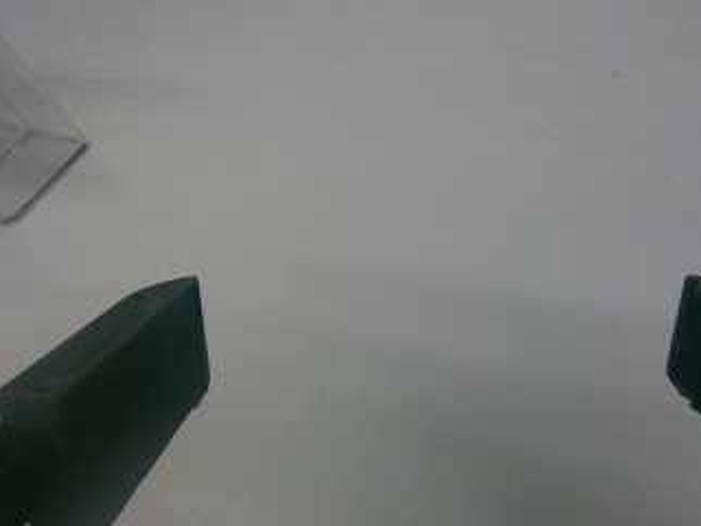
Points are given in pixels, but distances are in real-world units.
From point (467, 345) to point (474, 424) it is 2.6 centimetres.
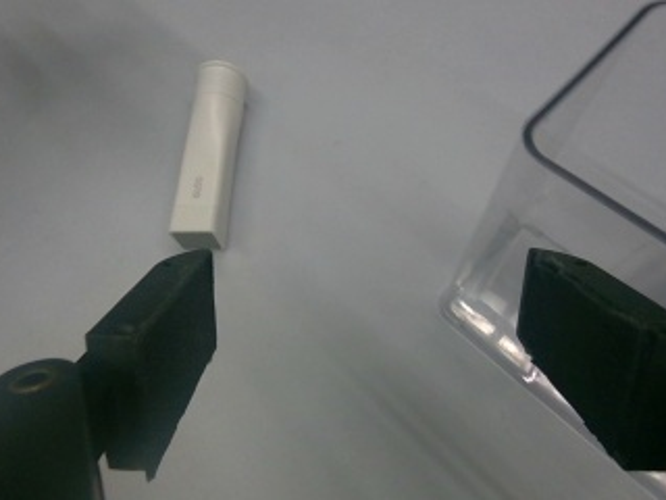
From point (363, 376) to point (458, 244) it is 6.8 centimetres.
